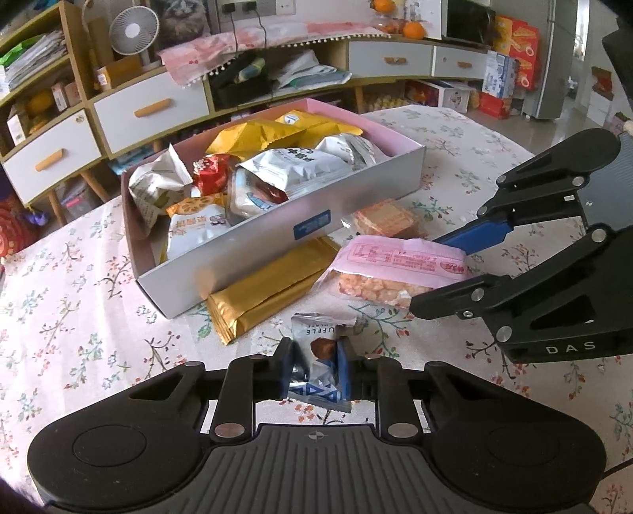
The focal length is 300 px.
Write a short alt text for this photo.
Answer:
A black gripper holds a small snack packet over a floral tablecloth, beside a box of assorted snacks.
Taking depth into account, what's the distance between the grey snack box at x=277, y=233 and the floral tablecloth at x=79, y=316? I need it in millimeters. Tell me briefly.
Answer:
Around 191 mm, point to point.
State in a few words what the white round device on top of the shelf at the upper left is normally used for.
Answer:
Blowing air to cool people
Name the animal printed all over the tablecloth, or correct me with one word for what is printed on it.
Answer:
Flowers
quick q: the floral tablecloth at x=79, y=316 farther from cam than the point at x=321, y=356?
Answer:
yep
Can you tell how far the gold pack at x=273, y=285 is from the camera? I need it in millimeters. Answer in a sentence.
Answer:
That's 191 mm.
